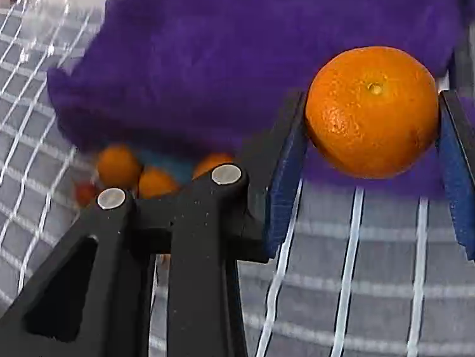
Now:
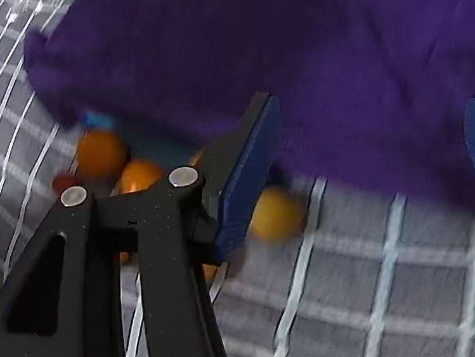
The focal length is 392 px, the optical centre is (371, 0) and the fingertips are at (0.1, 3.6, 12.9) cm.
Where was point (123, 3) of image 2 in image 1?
[134, 47]
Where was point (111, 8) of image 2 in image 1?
[126, 49]
